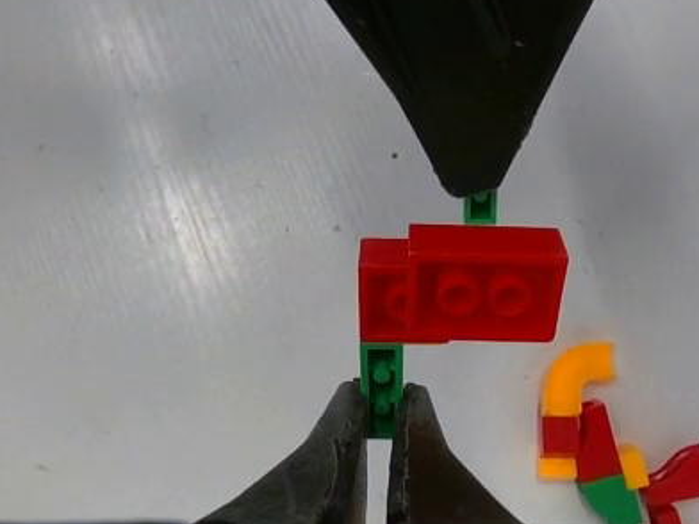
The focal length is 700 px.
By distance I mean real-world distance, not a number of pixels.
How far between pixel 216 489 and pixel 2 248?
0.149m

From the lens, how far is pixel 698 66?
1.000 feet

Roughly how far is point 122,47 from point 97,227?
83 mm

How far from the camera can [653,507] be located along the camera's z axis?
0.961ft

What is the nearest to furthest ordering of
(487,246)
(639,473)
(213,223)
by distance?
(487,246)
(639,473)
(213,223)

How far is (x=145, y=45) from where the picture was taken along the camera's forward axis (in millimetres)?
334

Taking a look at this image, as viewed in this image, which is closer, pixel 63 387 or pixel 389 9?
pixel 389 9

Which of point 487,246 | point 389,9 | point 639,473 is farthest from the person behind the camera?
point 639,473

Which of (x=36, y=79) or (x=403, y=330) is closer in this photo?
(x=403, y=330)

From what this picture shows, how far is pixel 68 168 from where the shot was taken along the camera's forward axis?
0.336 m

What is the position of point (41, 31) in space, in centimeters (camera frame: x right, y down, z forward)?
(-14.0, -10.5, 33.9)

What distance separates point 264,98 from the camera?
32.7cm

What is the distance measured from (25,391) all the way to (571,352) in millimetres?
252

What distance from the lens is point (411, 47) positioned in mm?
134

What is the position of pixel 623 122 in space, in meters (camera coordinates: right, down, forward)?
(0.122, -0.063, 0.308)

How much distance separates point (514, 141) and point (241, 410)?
221 millimetres

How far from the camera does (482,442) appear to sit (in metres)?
0.311

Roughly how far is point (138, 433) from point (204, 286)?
76 millimetres

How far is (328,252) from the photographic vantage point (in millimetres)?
321

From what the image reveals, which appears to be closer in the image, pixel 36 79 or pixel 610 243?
pixel 610 243

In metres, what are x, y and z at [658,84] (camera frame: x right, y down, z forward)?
(0.138, -0.079, 0.306)

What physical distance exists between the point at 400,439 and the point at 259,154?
23.5cm

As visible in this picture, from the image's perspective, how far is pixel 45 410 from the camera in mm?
335
